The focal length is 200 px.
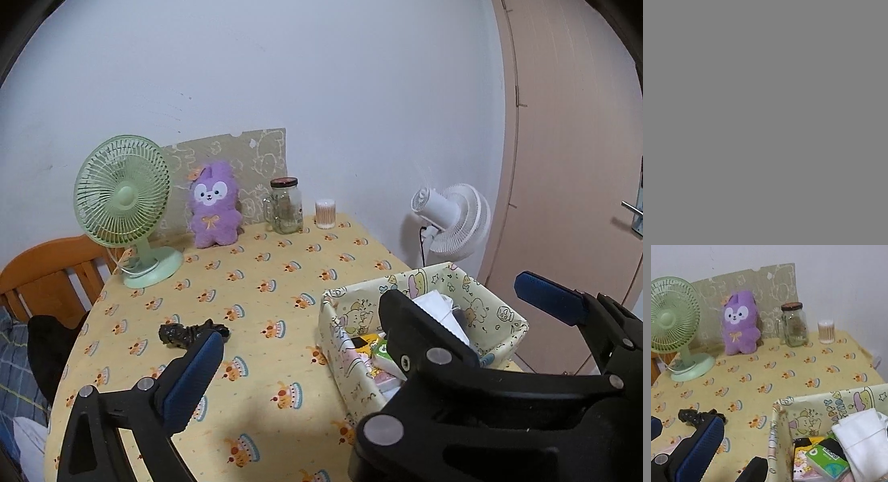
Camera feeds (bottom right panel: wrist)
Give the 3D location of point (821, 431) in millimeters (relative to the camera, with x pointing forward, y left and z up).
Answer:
(291, -79, -107)

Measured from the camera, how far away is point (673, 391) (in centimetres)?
56.1

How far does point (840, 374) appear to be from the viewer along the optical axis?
1.566ft

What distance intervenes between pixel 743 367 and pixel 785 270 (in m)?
0.381

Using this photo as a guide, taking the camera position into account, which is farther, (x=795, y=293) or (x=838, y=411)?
(x=795, y=293)

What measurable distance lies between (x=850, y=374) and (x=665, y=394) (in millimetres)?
546

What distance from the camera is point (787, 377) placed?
514 millimetres

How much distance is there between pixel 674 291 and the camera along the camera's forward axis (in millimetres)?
475

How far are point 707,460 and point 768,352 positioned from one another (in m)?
0.598

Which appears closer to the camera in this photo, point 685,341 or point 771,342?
point 685,341

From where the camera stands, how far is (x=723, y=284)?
0.704m

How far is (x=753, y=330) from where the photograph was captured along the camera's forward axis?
0.683m

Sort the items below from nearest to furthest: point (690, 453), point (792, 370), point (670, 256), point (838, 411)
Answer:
point (690, 453)
point (838, 411)
point (792, 370)
point (670, 256)

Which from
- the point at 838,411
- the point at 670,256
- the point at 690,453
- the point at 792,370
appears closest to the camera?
the point at 690,453

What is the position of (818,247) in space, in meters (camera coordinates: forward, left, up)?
(0.618, -0.160, 0.425)

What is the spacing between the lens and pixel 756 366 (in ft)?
1.970

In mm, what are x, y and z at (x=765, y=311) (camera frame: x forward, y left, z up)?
(748, 19, 198)

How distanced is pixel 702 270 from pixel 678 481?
768 mm

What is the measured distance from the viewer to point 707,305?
74.5 centimetres

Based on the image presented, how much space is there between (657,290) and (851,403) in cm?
53.0

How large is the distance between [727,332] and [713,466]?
0.477 metres

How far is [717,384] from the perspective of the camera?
1.813ft
